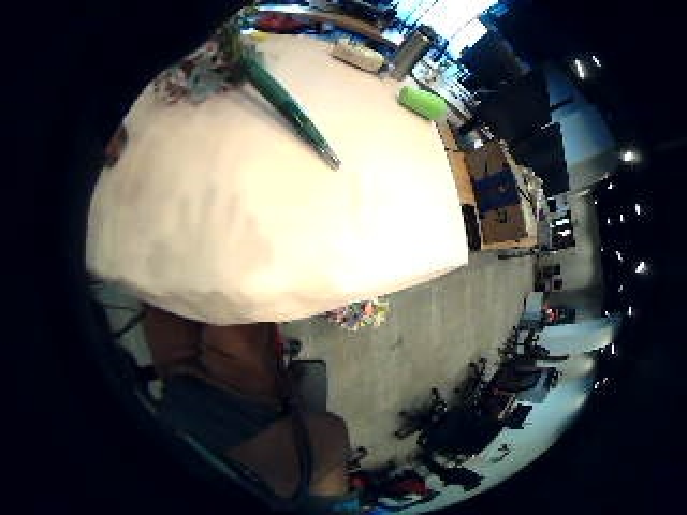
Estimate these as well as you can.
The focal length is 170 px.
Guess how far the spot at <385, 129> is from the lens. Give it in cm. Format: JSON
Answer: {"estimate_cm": 29.3}
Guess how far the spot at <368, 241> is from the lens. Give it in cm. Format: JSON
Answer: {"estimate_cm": 24.5}
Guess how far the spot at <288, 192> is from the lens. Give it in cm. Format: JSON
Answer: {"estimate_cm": 20.5}
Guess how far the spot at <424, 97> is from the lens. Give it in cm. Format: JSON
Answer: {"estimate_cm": 29.4}
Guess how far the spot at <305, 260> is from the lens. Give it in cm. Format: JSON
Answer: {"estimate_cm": 20.6}
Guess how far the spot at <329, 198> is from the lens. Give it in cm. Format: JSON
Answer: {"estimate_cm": 22.9}
